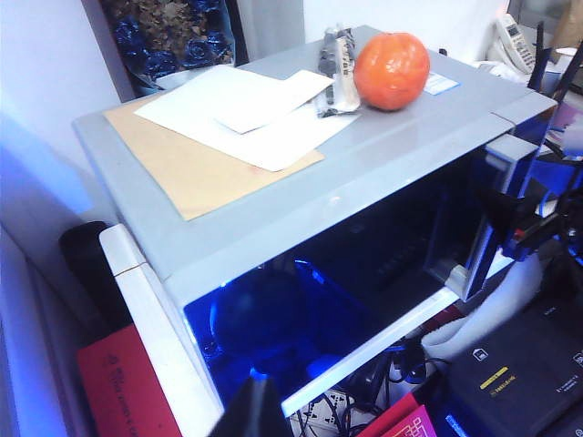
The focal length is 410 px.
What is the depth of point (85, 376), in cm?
70.3
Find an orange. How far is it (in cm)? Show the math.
Position in the image: (392, 69)
Opposite edges: (357, 56), (425, 84)
Size in pixels = √((425 - 357)² + (84 - 56)²) = 74 px
True size ≈ 7.5 cm
Depth = focal length × true size / size in pixels = 410 × 7.5 / 74 = 41.6 cm
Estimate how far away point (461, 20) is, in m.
0.947
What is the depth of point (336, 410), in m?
0.868
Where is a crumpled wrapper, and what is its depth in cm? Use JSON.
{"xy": [337, 56], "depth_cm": 53.0}
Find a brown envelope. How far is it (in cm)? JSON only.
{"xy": [187, 167], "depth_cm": 39.1}
